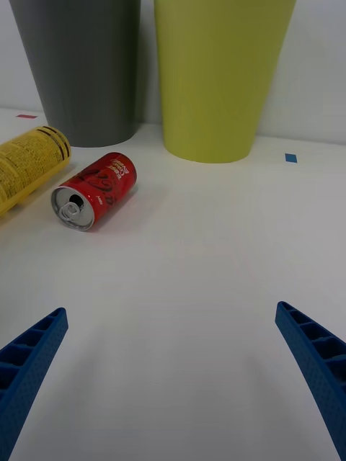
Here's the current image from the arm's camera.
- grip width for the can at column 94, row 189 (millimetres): 51
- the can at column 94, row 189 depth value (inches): 11.4
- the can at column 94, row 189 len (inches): 4.3
